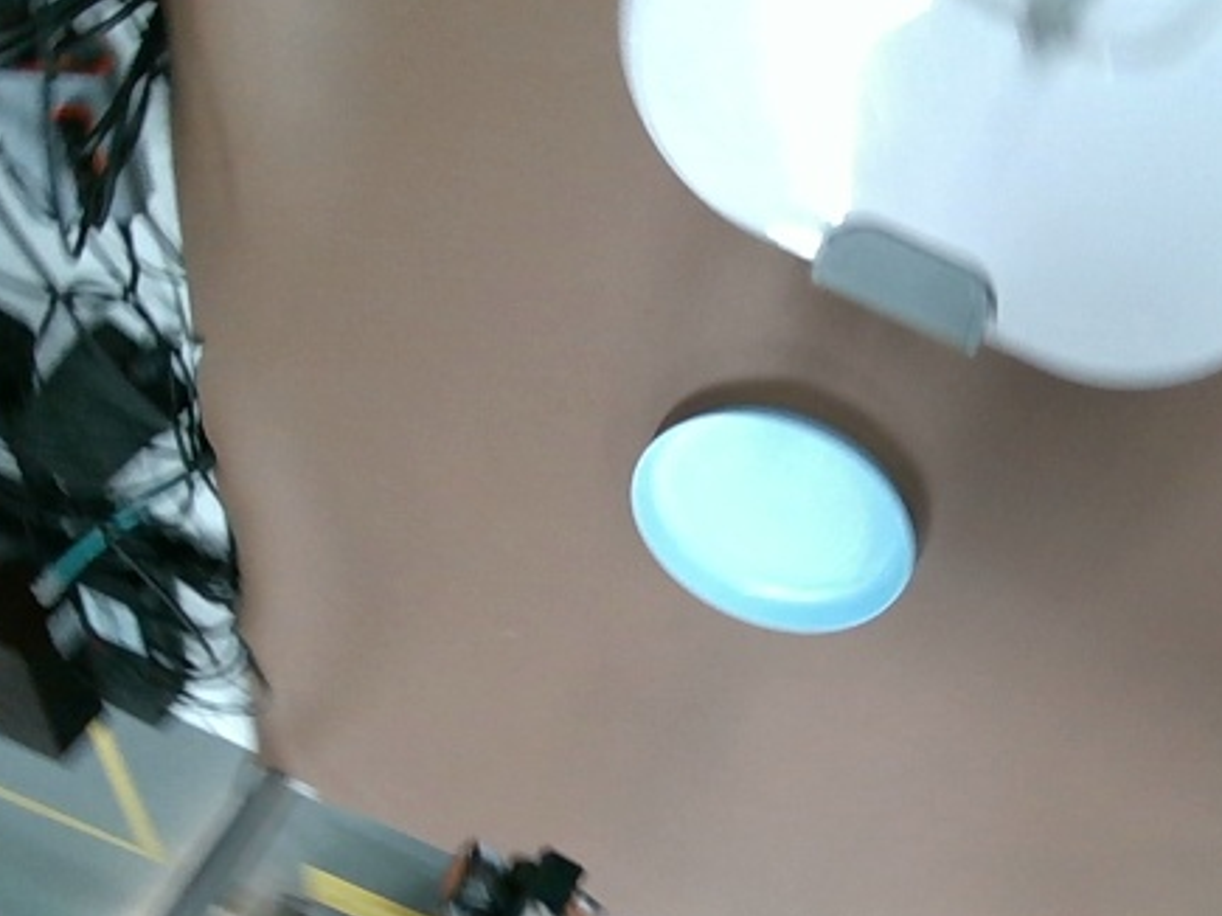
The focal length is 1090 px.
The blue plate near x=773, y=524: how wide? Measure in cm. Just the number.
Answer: 19
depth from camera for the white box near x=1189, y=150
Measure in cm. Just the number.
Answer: 32
